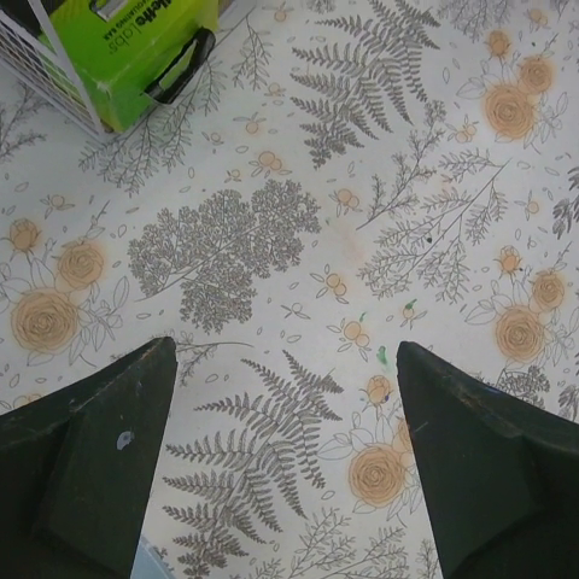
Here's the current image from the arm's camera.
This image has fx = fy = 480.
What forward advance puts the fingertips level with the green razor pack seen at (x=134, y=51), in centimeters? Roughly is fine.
18 cm.
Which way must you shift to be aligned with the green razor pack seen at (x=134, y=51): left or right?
Left.
